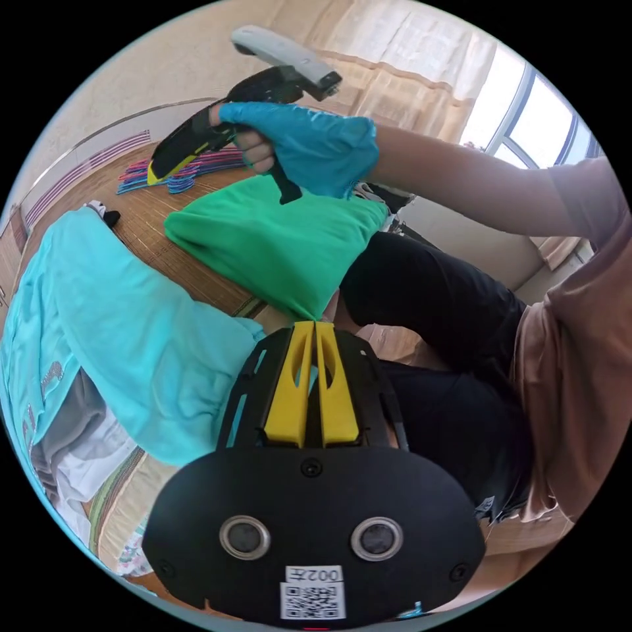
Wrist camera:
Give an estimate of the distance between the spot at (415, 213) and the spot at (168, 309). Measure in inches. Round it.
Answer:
75in.
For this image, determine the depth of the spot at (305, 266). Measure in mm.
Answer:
214mm.
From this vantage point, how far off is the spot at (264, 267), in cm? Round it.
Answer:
21cm.
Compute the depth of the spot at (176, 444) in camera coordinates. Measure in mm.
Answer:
98mm.
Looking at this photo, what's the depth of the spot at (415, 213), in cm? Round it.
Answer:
142cm.
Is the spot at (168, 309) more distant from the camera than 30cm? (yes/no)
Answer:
No.
